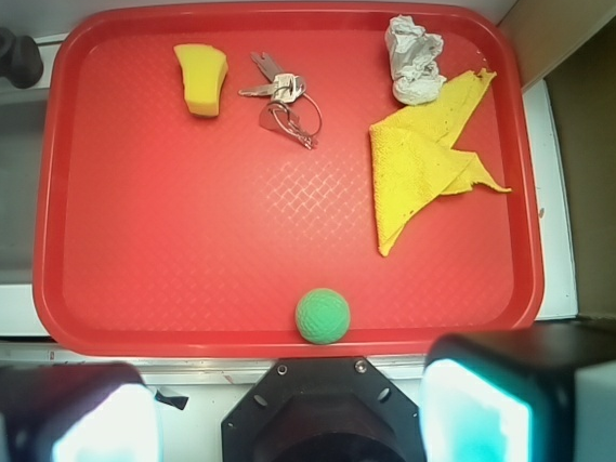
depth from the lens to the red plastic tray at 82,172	291 mm
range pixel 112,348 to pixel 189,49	251 mm
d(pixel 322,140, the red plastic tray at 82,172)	207 mm
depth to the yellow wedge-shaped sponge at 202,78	288 mm
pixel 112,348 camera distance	257 mm
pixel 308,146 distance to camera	308 mm
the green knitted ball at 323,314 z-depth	253 mm
